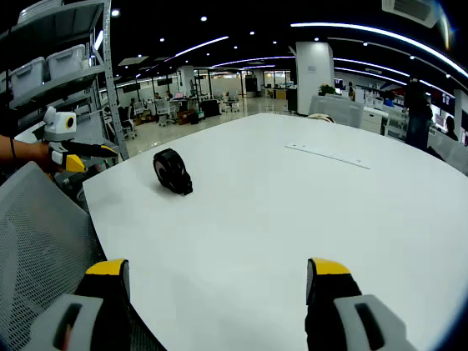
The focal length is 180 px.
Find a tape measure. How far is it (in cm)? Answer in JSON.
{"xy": [168, 164], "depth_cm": 34.6}
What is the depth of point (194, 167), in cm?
47.6
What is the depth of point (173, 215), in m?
0.309
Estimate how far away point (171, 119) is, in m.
4.737
